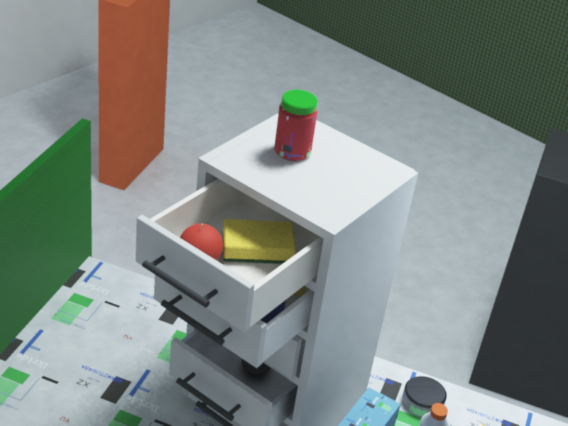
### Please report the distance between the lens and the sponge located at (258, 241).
1.52 meters

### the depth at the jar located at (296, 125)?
1.53 meters

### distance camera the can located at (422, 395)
1.91 meters

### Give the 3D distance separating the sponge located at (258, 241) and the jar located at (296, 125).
0.19 meters

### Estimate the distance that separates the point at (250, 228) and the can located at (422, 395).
0.59 meters

